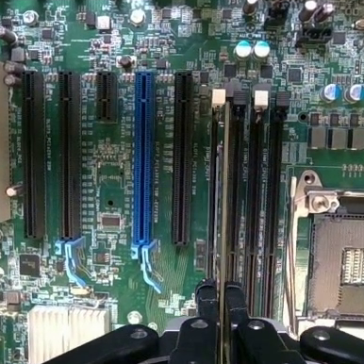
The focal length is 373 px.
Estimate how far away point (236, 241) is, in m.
0.201
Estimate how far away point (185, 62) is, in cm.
19.7
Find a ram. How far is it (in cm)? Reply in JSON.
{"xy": [223, 191], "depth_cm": 19.7}
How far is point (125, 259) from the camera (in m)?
0.209
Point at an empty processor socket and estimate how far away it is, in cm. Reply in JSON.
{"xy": [355, 264], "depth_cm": 20.0}
